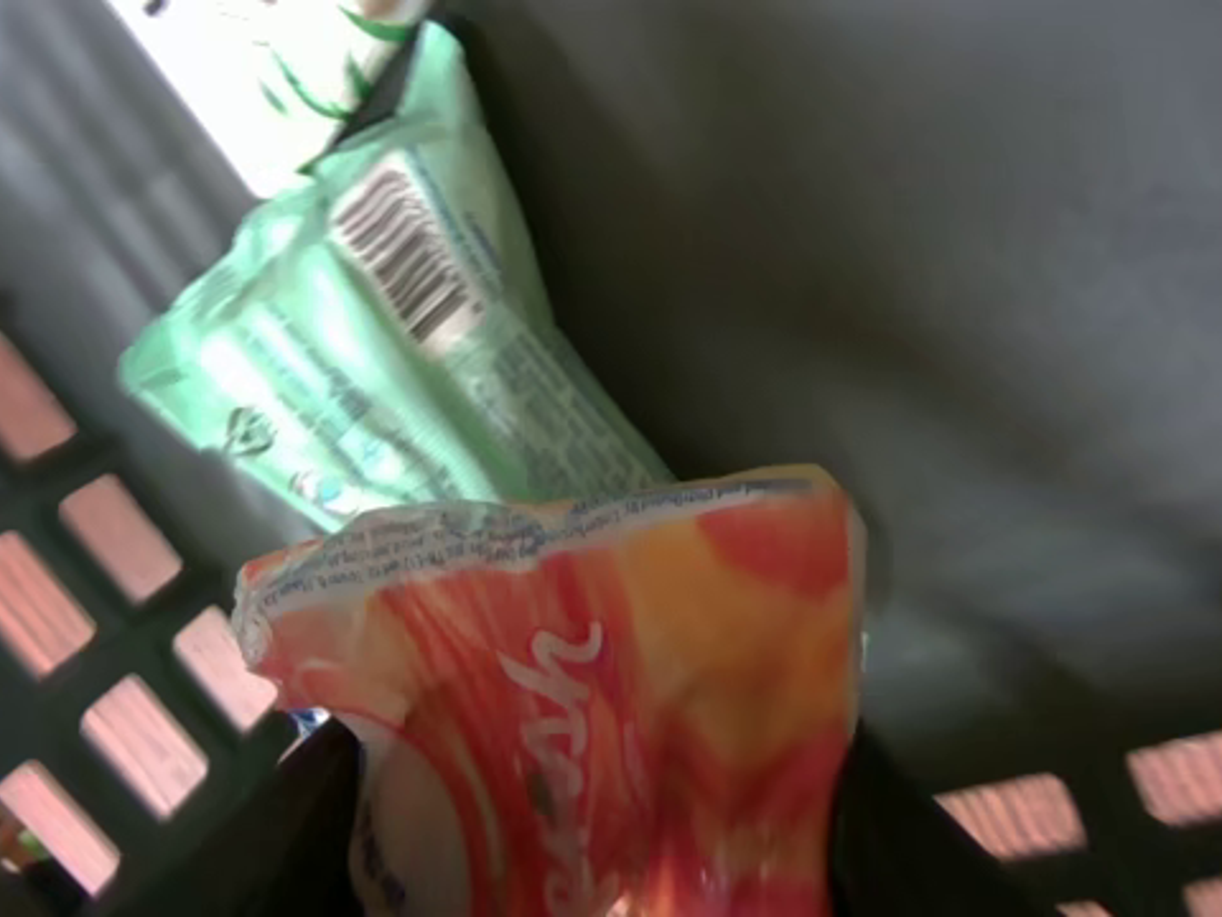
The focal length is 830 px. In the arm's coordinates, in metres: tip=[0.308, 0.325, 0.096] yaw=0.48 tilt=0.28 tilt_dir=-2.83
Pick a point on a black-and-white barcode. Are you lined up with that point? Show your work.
Black-and-white barcode: at (411, 255)
Where the gripper would land: (668, 499)
Error right in the image ≈ -0.040 m
Error up in the image ≈ 0.047 m
Image right, in the arm's axes = (cos(yaw), sin(yaw)) = (cos(0.48), sin(0.48)) = (0.887, 0.462)
Image up, in the arm's axes = (-sin(yaw), cos(yaw)) = (-0.462, 0.887)
Move = error right × image right + error up × image up = -0.040 × (0.887, 0.462) + 0.047 × (-0.462, 0.887) = (-0.057, 0.023) m
New position = tip + move = (0.308, 0.325) + (-0.057, 0.023) = (0.251, 0.348) m
Length of the move = √((-0.057)² + 0.023²) = 0.061 m
Lined up (within 0.02 m)? 0.061 ≥ 0.02, so no
